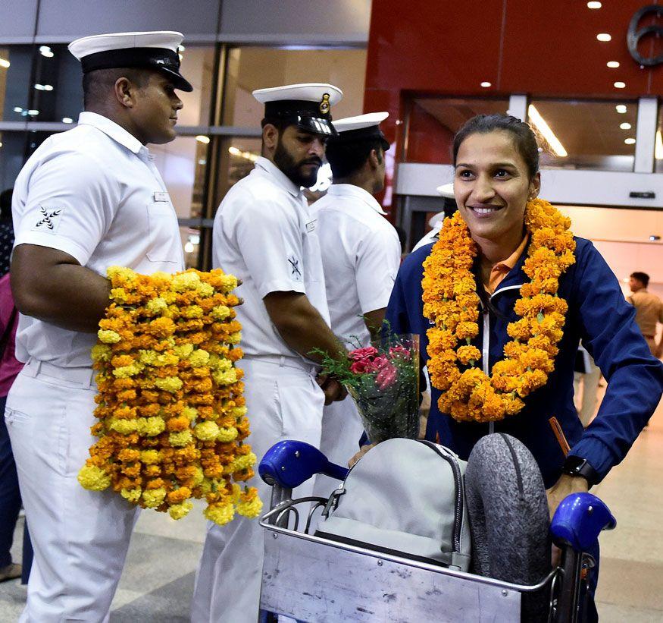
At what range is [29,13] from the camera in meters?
10.9

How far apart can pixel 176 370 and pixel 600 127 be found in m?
7.88

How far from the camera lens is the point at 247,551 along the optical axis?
2.98m

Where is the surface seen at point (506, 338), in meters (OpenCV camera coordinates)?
(0.44, 0.07, 2.15)

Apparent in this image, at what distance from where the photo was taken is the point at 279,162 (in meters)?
3.32

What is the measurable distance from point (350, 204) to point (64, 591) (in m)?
2.07

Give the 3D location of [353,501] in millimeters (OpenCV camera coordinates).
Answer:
(44, 382, 1738)

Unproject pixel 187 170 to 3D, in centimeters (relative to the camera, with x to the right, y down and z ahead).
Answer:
(-173, -169, 1035)

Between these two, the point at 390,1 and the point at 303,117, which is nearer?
the point at 303,117

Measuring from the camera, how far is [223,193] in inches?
408

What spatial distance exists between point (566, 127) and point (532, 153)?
296 inches

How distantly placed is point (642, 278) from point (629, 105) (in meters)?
3.22

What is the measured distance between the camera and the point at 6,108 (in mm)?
11055

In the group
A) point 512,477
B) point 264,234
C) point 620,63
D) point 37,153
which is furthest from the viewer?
point 620,63

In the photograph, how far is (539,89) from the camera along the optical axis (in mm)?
9047

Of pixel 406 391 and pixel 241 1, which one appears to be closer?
pixel 406 391

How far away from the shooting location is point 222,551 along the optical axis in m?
3.04

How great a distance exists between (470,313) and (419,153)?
7.74 meters

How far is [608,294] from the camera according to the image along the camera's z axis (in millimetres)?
1972

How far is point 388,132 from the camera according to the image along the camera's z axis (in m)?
9.49

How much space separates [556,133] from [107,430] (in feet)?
26.0

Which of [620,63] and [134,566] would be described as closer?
[134,566]

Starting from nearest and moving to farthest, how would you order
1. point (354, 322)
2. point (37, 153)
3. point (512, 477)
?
point (512, 477)
point (37, 153)
point (354, 322)
